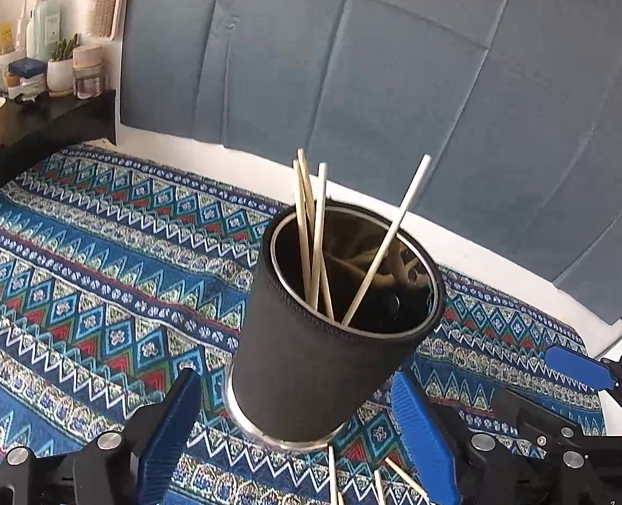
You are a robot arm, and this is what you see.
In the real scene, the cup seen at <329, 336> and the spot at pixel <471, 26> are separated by 47cm, point to point.
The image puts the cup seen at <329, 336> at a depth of 15cm.
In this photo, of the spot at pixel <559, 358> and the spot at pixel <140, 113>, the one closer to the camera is the spot at pixel <559, 358>.
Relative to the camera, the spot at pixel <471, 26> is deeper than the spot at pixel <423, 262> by 15cm.
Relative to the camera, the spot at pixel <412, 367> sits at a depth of 34cm.
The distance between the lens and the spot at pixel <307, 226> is 20cm.
